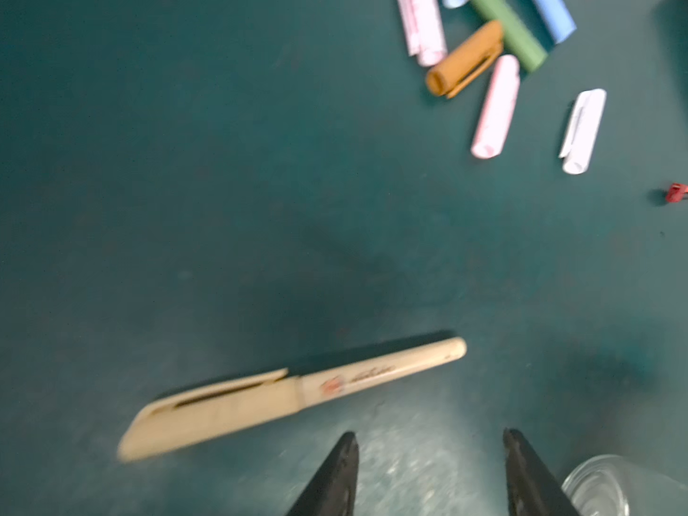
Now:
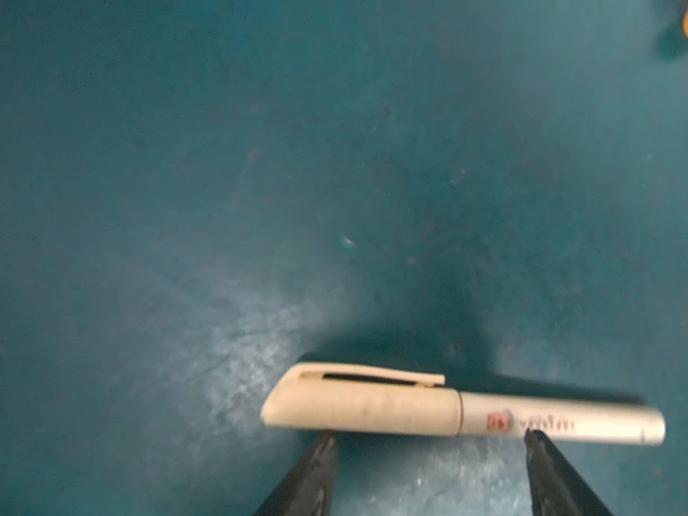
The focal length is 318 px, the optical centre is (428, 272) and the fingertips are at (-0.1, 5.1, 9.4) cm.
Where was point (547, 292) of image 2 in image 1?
[364, 284]
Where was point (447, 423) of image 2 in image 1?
[289, 403]
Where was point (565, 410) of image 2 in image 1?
[386, 359]
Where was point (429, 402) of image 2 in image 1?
[271, 394]
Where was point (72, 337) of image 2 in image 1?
out of view
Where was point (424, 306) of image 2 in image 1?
[266, 315]
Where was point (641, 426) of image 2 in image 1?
[446, 350]
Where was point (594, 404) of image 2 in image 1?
[411, 348]
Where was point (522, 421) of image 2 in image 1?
[351, 379]
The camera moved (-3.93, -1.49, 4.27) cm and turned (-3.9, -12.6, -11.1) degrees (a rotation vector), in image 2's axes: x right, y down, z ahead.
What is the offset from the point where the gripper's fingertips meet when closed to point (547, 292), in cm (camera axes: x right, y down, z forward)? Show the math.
In image 1: (364, 284)
Lens distortion: small
With the camera's turn undone = (364, 284) rotated by (3.9, 12.6, 11.1) degrees = (435, 257)
Shift in x = 435 − 547 = -112 px
Pixels from centre = 435 − 428 = 7 px
Depth = (focal length × move right − pixels from centre × move ahead) ÷ shift = (318 × (-3.93) − 7 × 4.27) ÷ (-112) = (-1249.74 − 29.89) ÷ (-112) = -1279.63 ÷ (-112) = 11.4 cm
Right of the camera = (x − centre x) × depth ÷ focal length = (547 − 428) × 11.4 ÷ 318 = 4.3 cm
Down from the camera = (y − centre y) × depth ÷ focal length = (292 − 272) × 11.4 ÷ 318 = 0.7 cm
From the fingertips = (right, down, depth) − fingertips = (4.3, 0.7, 11.4) − (-0.1, 5.1, 9.4) = (4.4, -4.4, 2.0) cm
Would the fingertips close on that exact spot? no
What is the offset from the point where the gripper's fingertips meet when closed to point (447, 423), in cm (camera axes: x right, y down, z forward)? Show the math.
In image 1: (289, 403)
Lens distortion: small
With the camera's turn undone = (289, 403) rotated by (3.9, 12.6, 11.1) degrees = (350, 350)
Shift in x = 350 − 447 = -97 px
Pixels from centre = 350 − 428 = -78 px
Depth = (focal length × move right − pixels from centre × move ahead) ÷ shift = (318 × (-3.93) − (-78) × 4.27) ÷ (-97) = (-1249.74 − (-333.06)) ÷ (-97) = -916.68 ÷ (-97) = 9.5 cm
Right of the camera ≈ 0.6 cm
Down from the camera ≈ 4.2 cm
From the fingertips = (right, down, depth) − fingertips = (0.6, 4.2, 9.5) − (-0.1, 5.1, 9.4) = (0.7, -0.9, 0.1) cm
Would the fingertips close on that exact spot? yes
